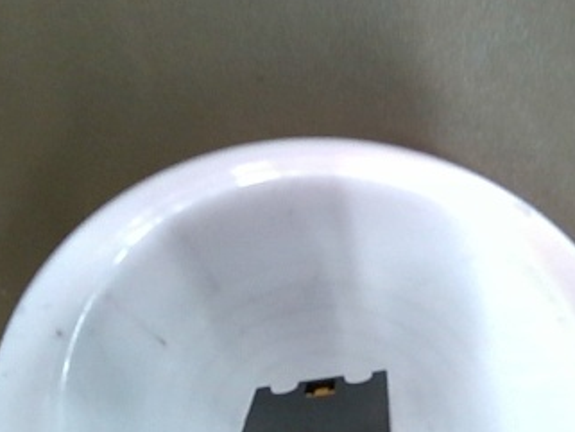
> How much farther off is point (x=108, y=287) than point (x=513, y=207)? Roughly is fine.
1 inch.
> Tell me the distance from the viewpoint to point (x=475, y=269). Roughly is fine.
7 inches.
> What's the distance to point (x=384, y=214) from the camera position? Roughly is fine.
7 inches.
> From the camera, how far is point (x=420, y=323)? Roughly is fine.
7 inches.
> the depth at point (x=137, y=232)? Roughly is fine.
7 inches.
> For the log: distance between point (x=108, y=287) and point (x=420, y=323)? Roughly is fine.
3 inches.
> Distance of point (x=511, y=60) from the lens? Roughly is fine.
7 inches.
